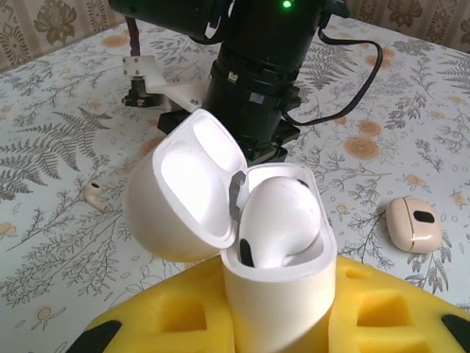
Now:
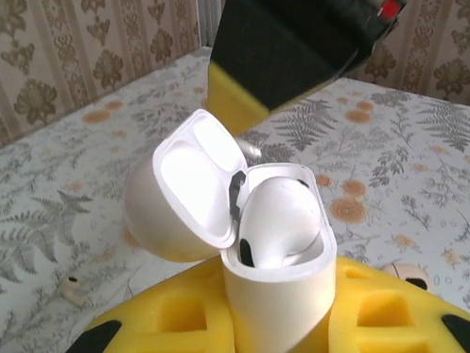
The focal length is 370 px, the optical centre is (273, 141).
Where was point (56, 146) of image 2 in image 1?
[76, 65]
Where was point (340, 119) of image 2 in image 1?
[361, 63]
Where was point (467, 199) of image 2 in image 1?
out of view
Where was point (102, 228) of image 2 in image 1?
[122, 144]
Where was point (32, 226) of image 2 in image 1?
[55, 137]
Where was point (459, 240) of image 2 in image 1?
[468, 184]
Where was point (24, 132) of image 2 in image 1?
[43, 51]
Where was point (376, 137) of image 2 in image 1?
[396, 83]
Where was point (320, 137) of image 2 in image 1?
[338, 78]
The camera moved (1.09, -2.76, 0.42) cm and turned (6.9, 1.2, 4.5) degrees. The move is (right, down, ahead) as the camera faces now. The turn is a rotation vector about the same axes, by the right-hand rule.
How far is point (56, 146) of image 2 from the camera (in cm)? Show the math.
In image 1: (76, 65)
Lens distortion: small
Without the rotation = (76, 65) rotated by (-6.9, -1.2, -4.5) degrees = (65, 126)
Shift in y = 126 - 146 = -20 px
Pixels from centre = 126 - 141 = -15 px
Depth = (focal length * move down - pixels from centre * move ahead) / shift = (370 * (-2.76) - (-15) * 0.42) / (-20) = (-1021.2 - (-6.3)) / (-20) = -1014.9 / (-20) = 50.7 cm
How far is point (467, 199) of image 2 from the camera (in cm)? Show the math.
In image 1: out of view, so can't triangulate
Depth by eye ≈ 43.8 cm
